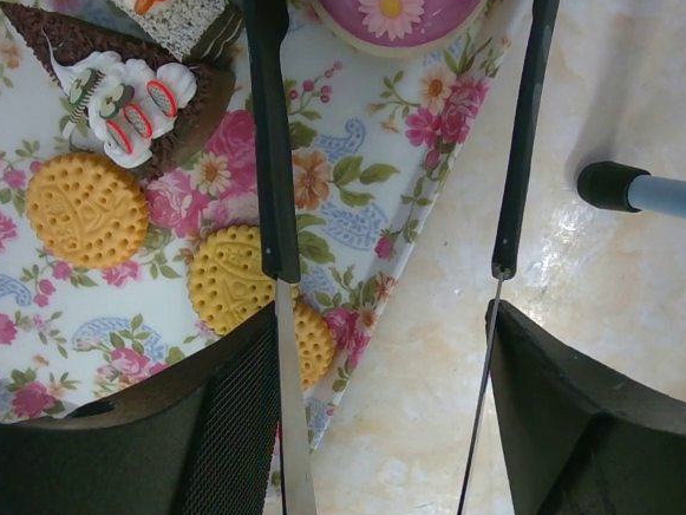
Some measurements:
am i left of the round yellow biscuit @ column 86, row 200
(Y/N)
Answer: N
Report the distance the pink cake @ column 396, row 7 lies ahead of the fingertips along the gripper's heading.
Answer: Approx. 3.1 inches
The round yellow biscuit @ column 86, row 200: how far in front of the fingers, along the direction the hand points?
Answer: Approx. 2.5 inches
